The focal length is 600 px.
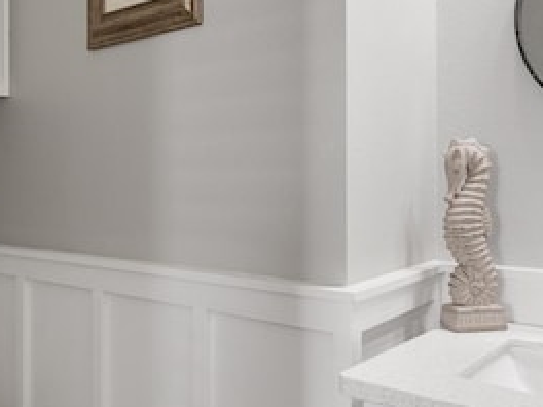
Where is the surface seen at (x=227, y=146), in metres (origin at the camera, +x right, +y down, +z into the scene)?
(-0.09, -0.13, 1.31)

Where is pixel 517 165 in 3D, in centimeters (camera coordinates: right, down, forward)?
(54, -8, 128)

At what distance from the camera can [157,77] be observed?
4.74 feet

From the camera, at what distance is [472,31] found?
4.37ft

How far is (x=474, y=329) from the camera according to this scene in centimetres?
123

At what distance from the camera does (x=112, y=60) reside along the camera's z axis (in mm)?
1560

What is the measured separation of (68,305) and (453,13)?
49.2 inches

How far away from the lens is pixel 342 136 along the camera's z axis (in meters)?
1.12

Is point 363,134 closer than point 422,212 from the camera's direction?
Yes

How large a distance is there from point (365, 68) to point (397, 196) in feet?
0.94

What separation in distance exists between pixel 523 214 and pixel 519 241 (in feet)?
0.19

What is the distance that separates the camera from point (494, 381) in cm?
111

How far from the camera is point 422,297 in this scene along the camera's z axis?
1325 millimetres

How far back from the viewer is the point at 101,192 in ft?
5.26

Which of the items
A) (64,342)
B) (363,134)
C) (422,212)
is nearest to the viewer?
(363,134)

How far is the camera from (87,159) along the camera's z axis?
164cm

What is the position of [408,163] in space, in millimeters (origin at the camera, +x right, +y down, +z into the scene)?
(306, -90, 1308)

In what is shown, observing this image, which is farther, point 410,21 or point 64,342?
point 64,342

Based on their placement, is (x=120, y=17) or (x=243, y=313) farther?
(x=120, y=17)

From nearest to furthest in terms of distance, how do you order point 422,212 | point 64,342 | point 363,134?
1. point 363,134
2. point 422,212
3. point 64,342

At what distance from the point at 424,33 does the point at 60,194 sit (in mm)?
1080

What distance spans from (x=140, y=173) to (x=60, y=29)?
1.76ft

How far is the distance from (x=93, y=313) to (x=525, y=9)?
1277mm
